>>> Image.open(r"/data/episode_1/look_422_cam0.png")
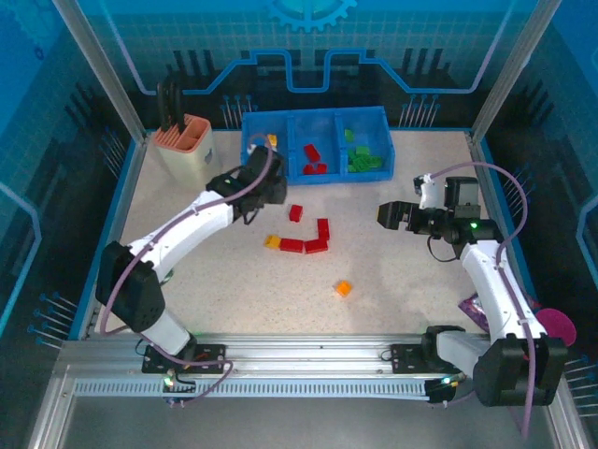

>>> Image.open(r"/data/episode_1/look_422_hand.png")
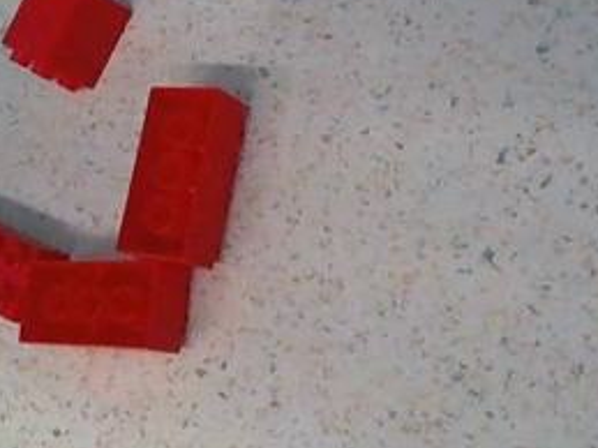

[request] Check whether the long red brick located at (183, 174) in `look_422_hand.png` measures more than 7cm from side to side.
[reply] No.
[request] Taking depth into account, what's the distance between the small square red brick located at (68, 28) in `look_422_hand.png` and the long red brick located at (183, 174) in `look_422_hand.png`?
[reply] 8.7cm.
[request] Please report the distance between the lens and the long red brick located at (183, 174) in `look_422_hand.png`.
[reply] 32.5cm.
